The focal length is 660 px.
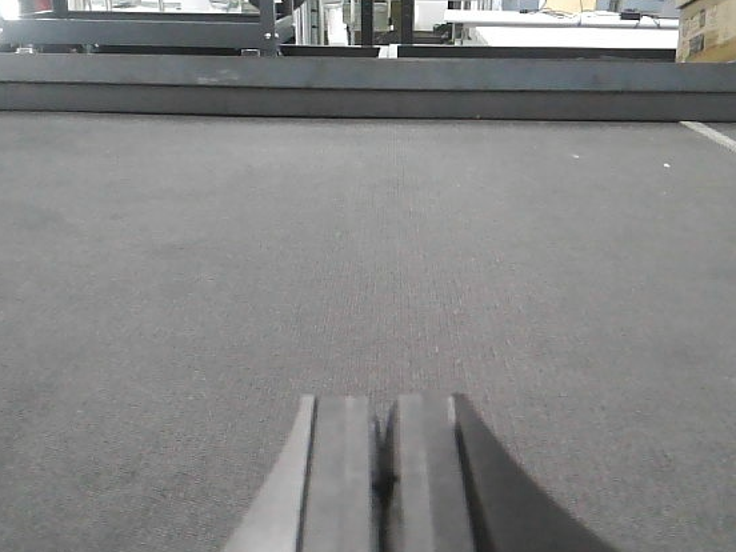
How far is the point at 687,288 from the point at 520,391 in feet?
0.597

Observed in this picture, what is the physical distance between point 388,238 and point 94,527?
32.5cm

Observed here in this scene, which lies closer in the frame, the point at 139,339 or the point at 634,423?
the point at 634,423

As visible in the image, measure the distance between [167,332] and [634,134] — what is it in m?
0.655

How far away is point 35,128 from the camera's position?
851 mm

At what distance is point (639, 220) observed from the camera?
1.867ft

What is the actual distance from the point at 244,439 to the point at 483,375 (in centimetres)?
13.4

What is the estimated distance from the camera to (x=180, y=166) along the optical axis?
720 millimetres

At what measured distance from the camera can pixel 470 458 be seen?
0.307 feet

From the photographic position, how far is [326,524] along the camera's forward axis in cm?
8.2

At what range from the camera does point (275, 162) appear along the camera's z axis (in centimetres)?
73.6

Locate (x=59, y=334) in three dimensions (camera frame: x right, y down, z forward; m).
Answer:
(-0.190, 0.036, 0.411)

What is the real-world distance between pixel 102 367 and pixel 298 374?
0.111 metres

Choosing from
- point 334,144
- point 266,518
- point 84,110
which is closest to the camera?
point 266,518

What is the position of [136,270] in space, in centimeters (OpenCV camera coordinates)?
(-17.1, -0.5, 49.0)

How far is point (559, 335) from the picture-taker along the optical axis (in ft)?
1.321

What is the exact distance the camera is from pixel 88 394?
1.166ft

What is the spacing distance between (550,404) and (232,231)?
0.317 meters

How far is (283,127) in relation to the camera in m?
0.872

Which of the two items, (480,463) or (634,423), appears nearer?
(480,463)

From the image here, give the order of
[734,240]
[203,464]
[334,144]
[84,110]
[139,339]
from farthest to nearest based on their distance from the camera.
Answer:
[84,110] → [334,144] → [734,240] → [139,339] → [203,464]

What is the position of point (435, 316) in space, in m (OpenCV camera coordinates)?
(0.044, 0.026, 0.426)

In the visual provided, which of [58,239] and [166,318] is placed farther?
[58,239]
